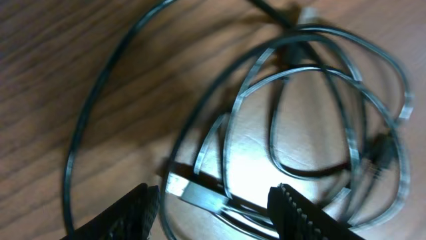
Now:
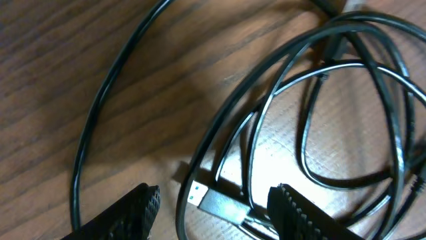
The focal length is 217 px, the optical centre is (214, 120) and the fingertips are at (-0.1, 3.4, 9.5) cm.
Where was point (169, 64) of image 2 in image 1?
[151, 70]
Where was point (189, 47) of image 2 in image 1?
[169, 56]
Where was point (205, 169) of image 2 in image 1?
[184, 164]
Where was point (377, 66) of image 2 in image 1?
[331, 70]
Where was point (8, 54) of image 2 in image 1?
[4, 65]
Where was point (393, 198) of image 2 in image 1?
[354, 186]
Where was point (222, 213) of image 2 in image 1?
[202, 203]
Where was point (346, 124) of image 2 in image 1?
[310, 120]
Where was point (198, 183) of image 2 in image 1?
[177, 175]
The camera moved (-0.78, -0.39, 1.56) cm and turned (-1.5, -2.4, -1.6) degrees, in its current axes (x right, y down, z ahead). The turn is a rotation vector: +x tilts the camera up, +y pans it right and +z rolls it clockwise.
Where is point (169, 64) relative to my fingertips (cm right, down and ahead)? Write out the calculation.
Same point in image 1: (151, 70)
Lens distortion: small
With the camera's turn undone = (151, 70) rotated by (1.5, 2.4, 1.6) degrees = (162, 63)
Disparity in x = 162 − 169 = -7 px, too small to triangulate
Depth ≈ 10.9 cm
Right of the camera = (x − centre x) × depth / focal length = (169 − 214) × 10.9 / 217 = -2.3 cm
Down from the camera = (y − centre y) × depth / focal length = (64 − 120) × 10.9 / 217 = -2.8 cm
From the fingertips = (right, down, depth) − fingertips = (-2.3, -2.8, 10.9) − (-0.1, 3.4, 9.5) = (-2.2, -6.2, 1.4) cm
Between the fingers? no
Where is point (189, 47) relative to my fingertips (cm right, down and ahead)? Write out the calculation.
Same point in image 1: (169, 56)
Lens distortion: small
With the camera's turn undone = (169, 56) rotated by (1.5, 2.4, 1.6) degrees = (180, 49)
Disparity in x = 180 − 189 = -9 px, too small to triangulate
Depth ≈ 10.9 cm
Right of the camera = (x − centre x) × depth / focal length = (189 − 214) × 10.9 / 217 = -1.3 cm
Down from the camera = (y − centre y) × depth / focal length = (47 − 120) × 10.9 / 217 = -3.7 cm
From the fingertips = (right, down, depth) − fingertips = (-1.3, -3.7, 10.9) − (-0.1, 3.4, 9.5) = (-1.2, -7.1, 1.4) cm
Between the fingers? no
